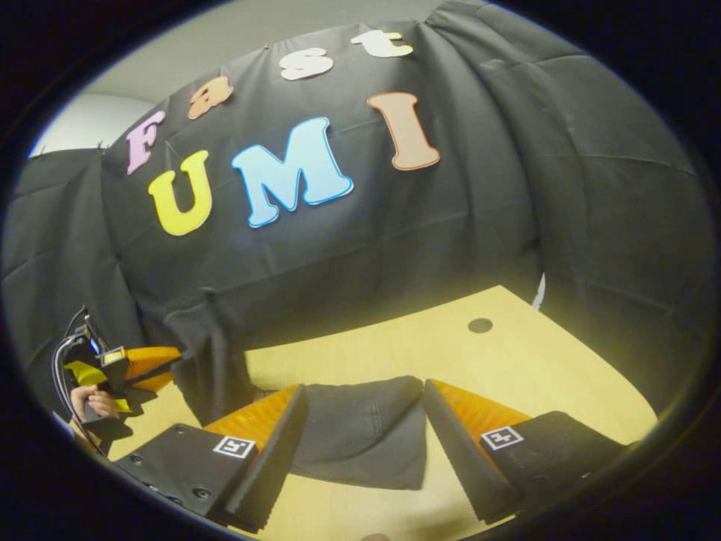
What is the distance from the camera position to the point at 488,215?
2.295 feet

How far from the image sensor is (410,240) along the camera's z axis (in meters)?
0.715

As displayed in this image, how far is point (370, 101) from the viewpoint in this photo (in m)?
0.576

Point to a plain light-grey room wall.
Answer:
(254,30)

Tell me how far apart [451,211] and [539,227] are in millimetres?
329

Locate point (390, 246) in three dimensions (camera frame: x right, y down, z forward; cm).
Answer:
(9.1, -8.0, 70.9)

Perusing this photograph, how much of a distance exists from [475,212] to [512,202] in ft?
0.498

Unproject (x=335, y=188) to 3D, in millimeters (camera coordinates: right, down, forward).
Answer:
(-70, -263, 640)

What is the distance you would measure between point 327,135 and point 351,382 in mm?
727

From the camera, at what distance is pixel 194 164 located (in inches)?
25.69

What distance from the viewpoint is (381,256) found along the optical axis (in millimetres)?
712

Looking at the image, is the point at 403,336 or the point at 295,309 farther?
the point at 295,309

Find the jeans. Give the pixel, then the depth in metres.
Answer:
(359, 436), 0.267 metres

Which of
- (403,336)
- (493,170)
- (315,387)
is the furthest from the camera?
(493,170)

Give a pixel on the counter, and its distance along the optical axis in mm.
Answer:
[479,361], 363 mm

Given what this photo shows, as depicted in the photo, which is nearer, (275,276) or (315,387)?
(315,387)

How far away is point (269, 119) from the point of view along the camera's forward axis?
60.9 centimetres

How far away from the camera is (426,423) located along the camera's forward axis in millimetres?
262

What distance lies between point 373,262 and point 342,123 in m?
0.497

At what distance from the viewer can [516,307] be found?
48.2 cm
